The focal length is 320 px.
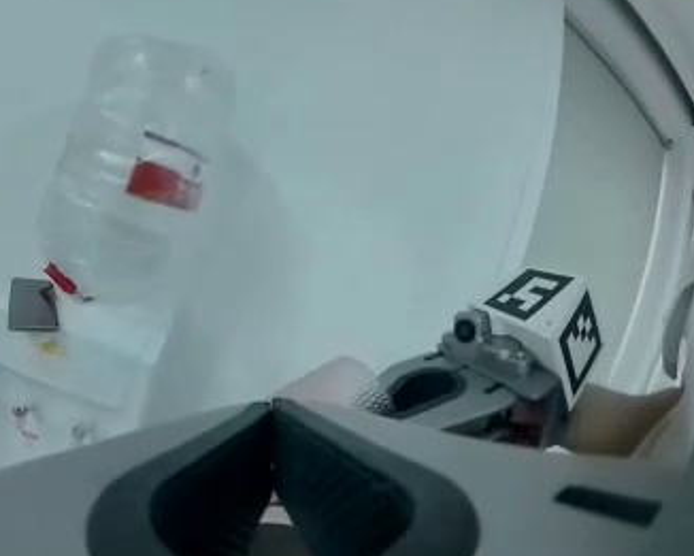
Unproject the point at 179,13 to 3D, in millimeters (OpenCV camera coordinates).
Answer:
(-384, -658, 566)

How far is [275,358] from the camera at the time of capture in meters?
0.84

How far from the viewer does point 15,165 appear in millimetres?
493

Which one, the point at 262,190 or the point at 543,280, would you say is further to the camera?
the point at 262,190

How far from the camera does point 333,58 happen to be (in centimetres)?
73.3

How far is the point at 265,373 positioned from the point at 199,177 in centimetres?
55.2

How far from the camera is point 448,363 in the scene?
0.25 m

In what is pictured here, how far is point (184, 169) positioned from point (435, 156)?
2.304ft

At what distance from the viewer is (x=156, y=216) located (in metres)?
0.44

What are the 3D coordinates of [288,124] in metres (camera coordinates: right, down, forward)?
(-0.133, -0.378, 0.727)

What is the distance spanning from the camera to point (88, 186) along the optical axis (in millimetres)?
368

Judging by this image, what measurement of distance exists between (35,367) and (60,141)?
549 millimetres

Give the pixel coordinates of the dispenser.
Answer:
[62, 384]

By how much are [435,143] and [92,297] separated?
0.92 metres

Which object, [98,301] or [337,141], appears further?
[337,141]

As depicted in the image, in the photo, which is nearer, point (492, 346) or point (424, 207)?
point (492, 346)

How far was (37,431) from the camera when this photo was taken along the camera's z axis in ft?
1.30

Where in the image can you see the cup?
(324, 384)

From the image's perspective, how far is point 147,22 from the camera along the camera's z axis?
0.54 metres
